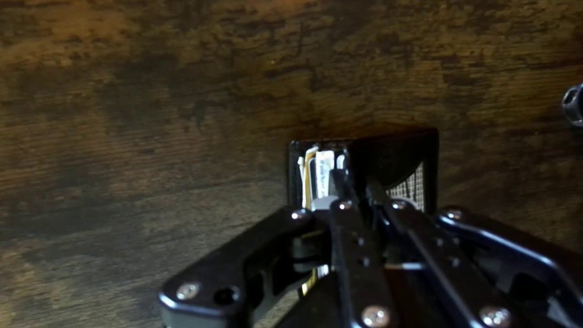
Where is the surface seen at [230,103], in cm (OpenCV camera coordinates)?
(-3.4, -3.3, 17.9)

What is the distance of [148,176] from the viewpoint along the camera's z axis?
7.16 inches

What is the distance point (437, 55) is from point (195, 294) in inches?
7.13

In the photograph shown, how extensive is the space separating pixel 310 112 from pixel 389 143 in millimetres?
47

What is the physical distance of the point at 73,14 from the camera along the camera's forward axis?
0.156m

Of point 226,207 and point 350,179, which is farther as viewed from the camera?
point 226,207

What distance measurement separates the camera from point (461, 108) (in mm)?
205

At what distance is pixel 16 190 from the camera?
0.171m

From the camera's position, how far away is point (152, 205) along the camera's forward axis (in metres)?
0.186

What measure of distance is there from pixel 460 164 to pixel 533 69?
2.84 inches

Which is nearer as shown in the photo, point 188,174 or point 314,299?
point 314,299

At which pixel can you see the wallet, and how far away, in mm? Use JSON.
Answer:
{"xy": [394, 152], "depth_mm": 171}

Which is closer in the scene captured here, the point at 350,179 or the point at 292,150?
the point at 350,179

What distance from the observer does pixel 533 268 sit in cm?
9.8

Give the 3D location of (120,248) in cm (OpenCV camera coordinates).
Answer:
(-9.8, 4.8, 18.9)

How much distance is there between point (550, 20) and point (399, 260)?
0.622ft

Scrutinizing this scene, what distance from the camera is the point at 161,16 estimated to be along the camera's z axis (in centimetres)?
16.3

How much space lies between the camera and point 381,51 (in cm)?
18.7
